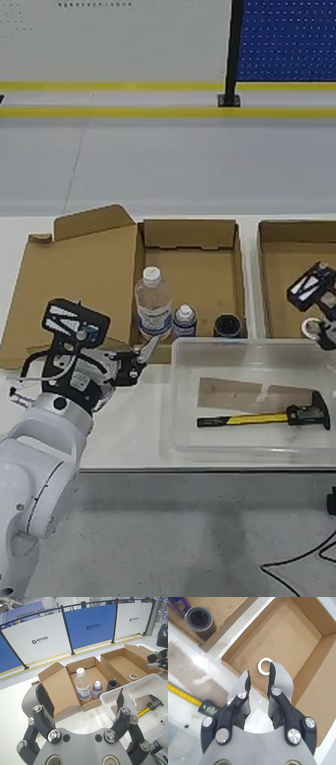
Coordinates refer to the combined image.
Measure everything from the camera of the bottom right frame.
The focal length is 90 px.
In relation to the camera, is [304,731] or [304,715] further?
[304,715]

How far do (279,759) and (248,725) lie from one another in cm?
25.6

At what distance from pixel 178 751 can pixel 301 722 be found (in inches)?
13.19

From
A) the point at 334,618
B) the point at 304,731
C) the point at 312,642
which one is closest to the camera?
the point at 304,731

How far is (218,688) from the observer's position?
0.26 metres

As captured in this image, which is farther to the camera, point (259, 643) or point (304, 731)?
point (259, 643)

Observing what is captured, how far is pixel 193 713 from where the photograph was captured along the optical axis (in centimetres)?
25.4

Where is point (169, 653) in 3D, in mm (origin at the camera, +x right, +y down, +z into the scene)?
(-200, -66, 228)

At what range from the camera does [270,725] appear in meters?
0.30

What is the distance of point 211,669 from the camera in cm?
25.1

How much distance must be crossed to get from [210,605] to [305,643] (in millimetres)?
311

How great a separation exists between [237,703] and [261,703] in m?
0.22

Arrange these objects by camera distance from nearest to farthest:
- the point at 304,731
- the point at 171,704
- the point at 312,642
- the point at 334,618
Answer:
the point at 304,731 → the point at 171,704 → the point at 312,642 → the point at 334,618

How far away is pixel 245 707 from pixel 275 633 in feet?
0.88

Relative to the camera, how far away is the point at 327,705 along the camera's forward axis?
12.78 inches

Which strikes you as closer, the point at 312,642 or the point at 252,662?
the point at 252,662

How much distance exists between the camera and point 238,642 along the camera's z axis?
0.746 ft

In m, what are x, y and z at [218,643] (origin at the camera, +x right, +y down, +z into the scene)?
(-0.090, -0.100, 0.250)

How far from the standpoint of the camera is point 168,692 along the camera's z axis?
238mm

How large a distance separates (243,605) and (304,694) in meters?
0.27

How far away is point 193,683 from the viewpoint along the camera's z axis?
0.25 m

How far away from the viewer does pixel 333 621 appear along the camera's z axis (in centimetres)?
24.5

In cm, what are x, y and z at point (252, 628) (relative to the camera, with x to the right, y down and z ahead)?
(0.2, -13.8, 23.6)
